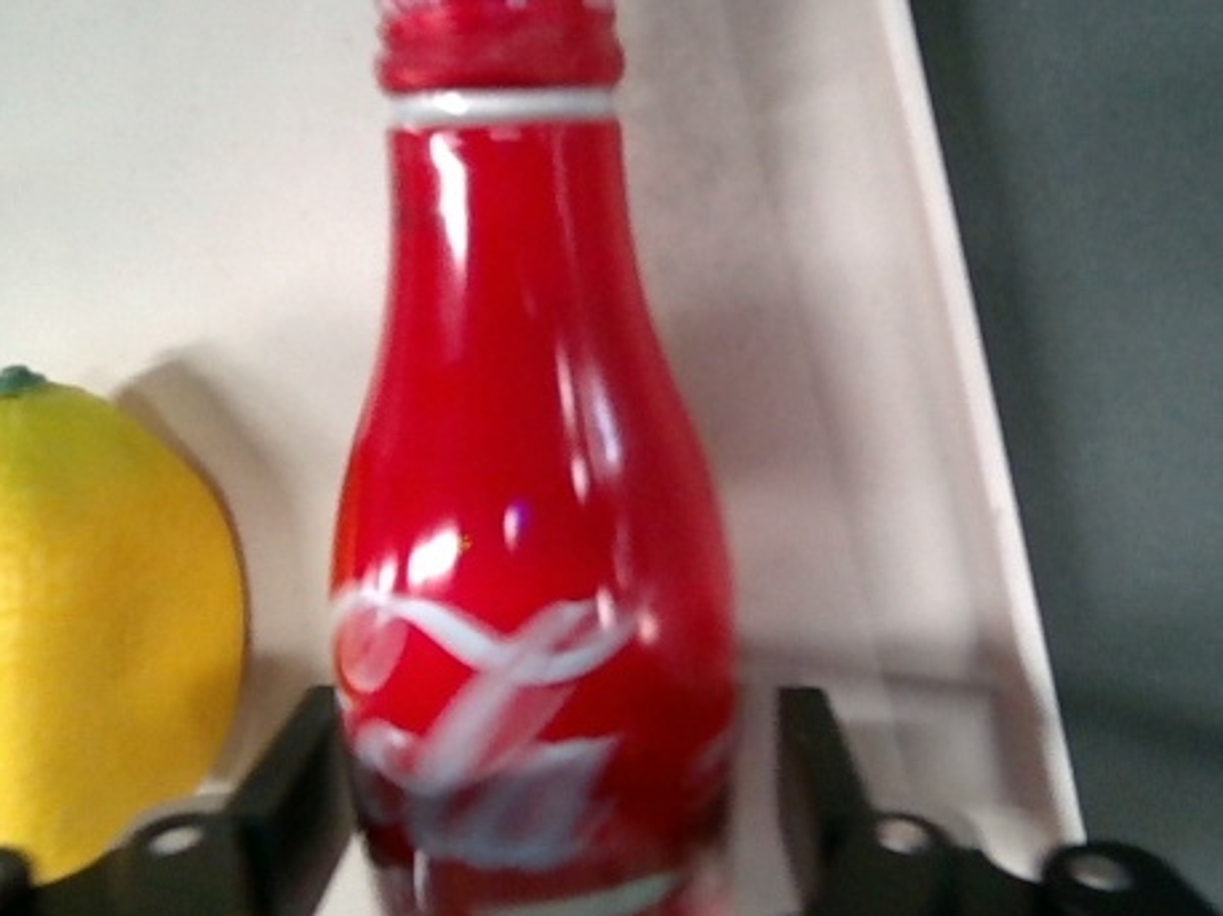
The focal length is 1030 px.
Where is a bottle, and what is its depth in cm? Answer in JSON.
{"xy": [527, 567], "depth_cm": 11.6}
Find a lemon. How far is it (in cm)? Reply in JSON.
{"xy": [41, 631], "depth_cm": 14.5}
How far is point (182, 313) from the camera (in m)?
0.17
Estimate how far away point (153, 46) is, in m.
0.17
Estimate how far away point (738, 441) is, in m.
0.15
